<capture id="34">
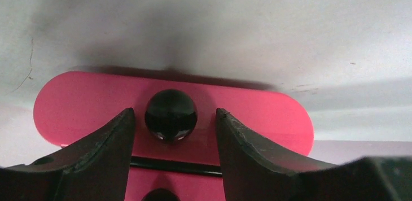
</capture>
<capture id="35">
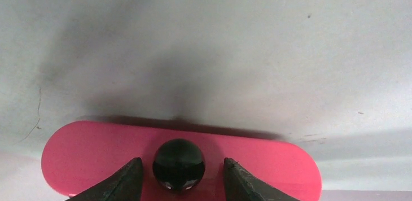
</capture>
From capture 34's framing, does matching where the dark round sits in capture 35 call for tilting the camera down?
no
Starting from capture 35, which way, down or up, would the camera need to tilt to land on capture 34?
down
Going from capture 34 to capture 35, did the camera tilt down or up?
up
